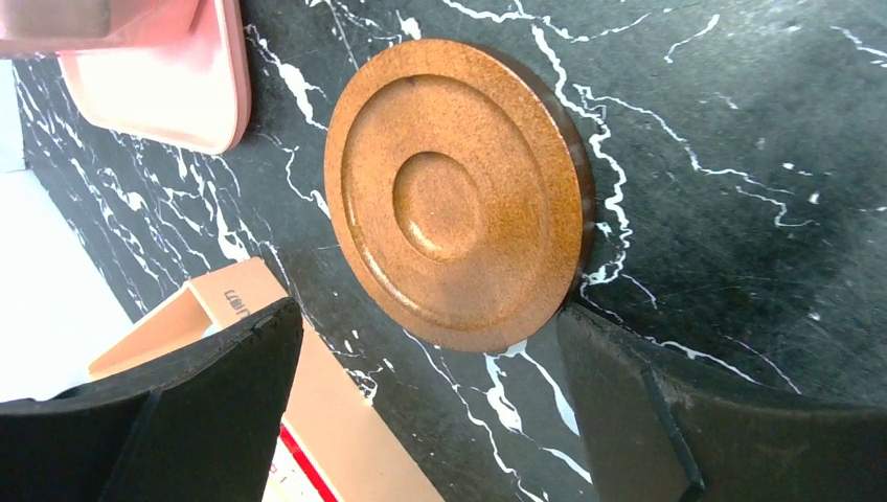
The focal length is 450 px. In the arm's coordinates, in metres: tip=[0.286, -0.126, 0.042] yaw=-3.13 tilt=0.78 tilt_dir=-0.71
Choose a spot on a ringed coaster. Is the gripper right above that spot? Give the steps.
Ringed coaster: pixel (457, 169)
Spot straight below the gripper: (461, 287)
Gap right in the picture ≈ -0.003 m
Gap up in the picture ≈ 0.043 m
Picture right, in the arm's axes = (cos(yaw), sin(yaw)) = (cos(-3.13), sin(-3.13)) = (-1.000, -0.012)
Picture up, in the arm's axes = (-sin(yaw), cos(yaw)) = (0.012, -1.000)
Move = gap right × picture right + gap up × picture up = -0.003 × (-1.000, -0.012) + 0.043 × (0.012, -1.000) = (0.004, -0.043) m
Target = tip + move = (0.286, -0.126) + (0.004, -0.043) = (0.290, -0.169) m
Length of the move = √(0.004² + (-0.043)²) = 0.043 m
Lined up (within 0.02 m)? 0.043 ≥ 0.02, so no
